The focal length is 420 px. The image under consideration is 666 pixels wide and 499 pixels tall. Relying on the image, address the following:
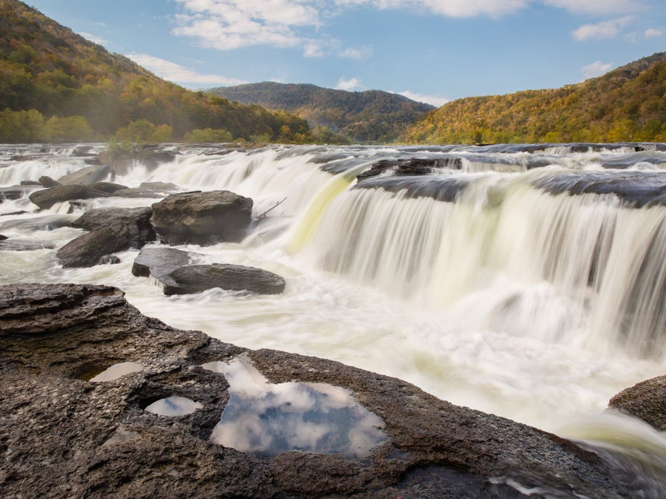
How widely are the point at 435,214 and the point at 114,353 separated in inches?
255

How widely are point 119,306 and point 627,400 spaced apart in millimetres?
4387

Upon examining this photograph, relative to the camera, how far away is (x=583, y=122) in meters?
66.8

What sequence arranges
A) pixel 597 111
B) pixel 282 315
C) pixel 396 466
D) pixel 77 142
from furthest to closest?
pixel 597 111 > pixel 77 142 > pixel 282 315 > pixel 396 466

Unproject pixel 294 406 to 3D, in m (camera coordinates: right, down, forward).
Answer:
(-0.24, 0.99, 2.63)

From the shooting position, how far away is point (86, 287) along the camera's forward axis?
396 centimetres

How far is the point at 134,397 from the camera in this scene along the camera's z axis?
8.28 feet

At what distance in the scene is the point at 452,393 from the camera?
4319mm

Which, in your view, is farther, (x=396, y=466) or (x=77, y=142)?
(x=77, y=142)

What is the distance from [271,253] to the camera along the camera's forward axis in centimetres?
1030

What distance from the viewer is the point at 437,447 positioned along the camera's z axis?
7.44 ft

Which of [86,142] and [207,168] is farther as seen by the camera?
[86,142]

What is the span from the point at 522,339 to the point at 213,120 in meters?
76.0

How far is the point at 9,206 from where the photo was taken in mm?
15751

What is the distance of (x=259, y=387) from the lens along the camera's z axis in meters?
2.83

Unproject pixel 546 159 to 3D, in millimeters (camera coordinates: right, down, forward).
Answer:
(7217, -3044, 14116)

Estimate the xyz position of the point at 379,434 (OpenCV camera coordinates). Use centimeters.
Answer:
(26, 105, 238)

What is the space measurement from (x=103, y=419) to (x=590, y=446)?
2.87 m

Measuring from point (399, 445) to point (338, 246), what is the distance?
7038mm

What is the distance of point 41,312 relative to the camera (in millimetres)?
3456

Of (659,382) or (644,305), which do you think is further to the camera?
(644,305)

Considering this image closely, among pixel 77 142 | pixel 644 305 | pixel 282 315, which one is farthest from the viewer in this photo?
pixel 77 142

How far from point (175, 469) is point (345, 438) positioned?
0.90 meters
